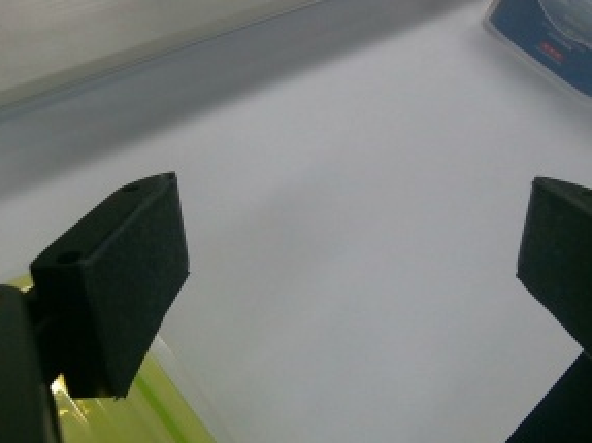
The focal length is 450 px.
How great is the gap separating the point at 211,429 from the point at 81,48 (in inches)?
7.86

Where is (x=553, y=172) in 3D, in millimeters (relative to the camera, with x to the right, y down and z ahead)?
(171, -33, 284)

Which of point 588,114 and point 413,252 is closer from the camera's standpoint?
point 413,252

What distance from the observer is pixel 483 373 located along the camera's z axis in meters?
0.215

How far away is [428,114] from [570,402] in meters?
0.182

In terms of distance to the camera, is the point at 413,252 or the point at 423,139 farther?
the point at 423,139

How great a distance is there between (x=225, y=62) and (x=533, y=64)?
0.762 ft

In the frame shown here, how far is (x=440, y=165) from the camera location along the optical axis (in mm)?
268

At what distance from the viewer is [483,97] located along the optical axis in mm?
303

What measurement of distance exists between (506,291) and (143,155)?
0.206 m

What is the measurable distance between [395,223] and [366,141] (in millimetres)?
55

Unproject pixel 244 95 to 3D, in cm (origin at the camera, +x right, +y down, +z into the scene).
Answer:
(-3.0, -7.4, 26.4)

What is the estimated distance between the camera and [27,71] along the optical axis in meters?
0.228

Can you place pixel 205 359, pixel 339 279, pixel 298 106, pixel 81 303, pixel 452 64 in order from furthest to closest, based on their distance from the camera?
pixel 452 64 > pixel 298 106 > pixel 339 279 > pixel 205 359 > pixel 81 303

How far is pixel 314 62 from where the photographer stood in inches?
11.27

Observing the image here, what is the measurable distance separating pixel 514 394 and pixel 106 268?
0.209 metres

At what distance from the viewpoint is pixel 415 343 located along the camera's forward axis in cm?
21.6

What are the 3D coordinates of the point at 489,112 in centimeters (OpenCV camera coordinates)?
(13.3, -7.5, 29.8)

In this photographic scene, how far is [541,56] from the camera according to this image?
320 mm

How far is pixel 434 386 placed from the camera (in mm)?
208

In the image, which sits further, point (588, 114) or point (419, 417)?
point (588, 114)

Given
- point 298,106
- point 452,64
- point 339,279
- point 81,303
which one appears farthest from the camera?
point 452,64

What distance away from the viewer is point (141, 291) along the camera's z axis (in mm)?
89
